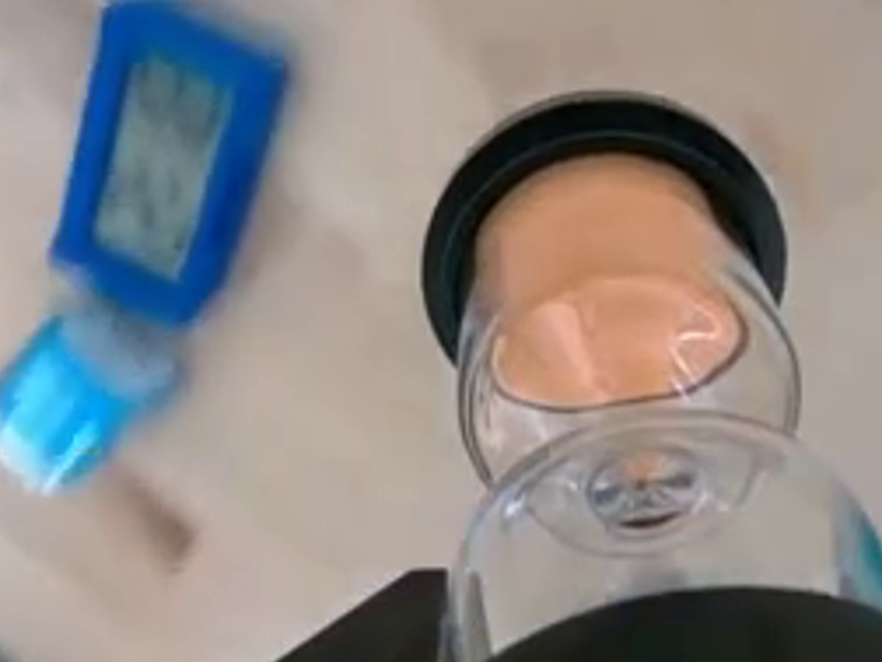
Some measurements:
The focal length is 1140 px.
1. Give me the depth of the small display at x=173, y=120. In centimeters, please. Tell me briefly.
From the viewpoint of this photo, the small display at x=173, y=120 is 22.9 cm away.
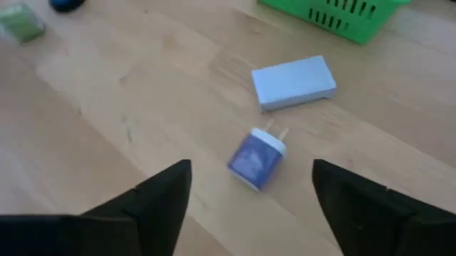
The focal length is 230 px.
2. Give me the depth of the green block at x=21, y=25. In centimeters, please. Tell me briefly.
From the viewpoint of this photo, the green block at x=21, y=25 is 26.1 cm away.
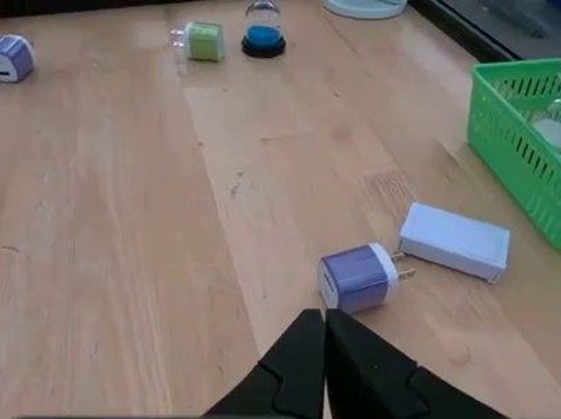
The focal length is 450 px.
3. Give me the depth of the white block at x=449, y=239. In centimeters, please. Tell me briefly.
From the viewpoint of this photo, the white block at x=449, y=239 is 26.9 cm away.
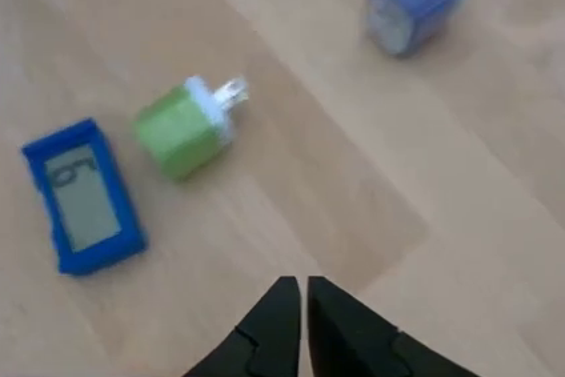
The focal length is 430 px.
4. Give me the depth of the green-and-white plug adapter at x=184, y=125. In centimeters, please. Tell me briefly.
From the viewpoint of this photo, the green-and-white plug adapter at x=184, y=125 is 17.4 cm away.
